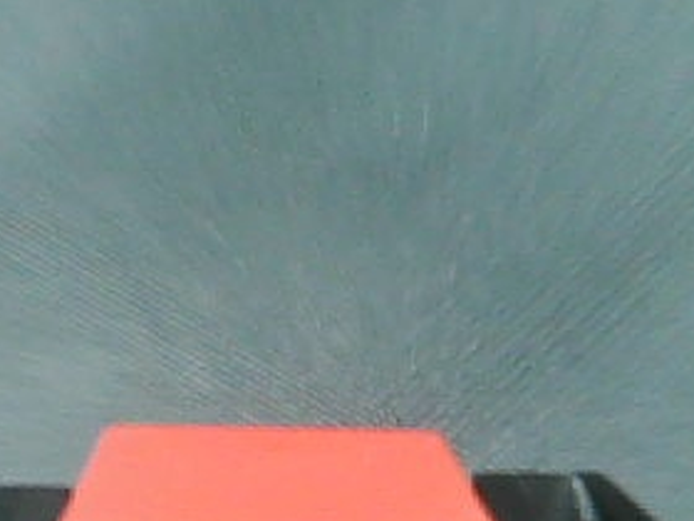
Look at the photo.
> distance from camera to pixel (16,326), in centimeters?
24.0 centimeters.
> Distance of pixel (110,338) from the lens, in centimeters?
Approximately 24.1 centimeters.
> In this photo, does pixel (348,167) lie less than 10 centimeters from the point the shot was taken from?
No.
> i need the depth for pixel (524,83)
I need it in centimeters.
Roughly 25.6 centimeters from the viewpoint.
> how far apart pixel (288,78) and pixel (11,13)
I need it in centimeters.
I get 6.0 centimeters.
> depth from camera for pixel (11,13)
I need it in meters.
That's 0.252 meters.
